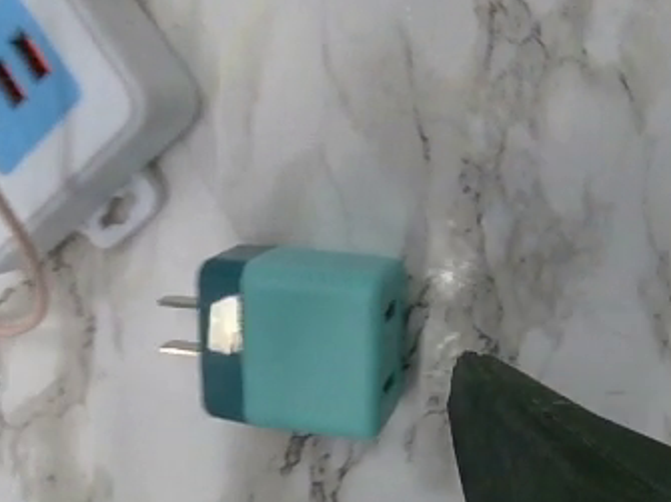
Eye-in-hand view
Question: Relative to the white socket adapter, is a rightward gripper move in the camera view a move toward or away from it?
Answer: away from

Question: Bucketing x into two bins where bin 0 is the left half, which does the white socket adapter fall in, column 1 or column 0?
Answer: column 0

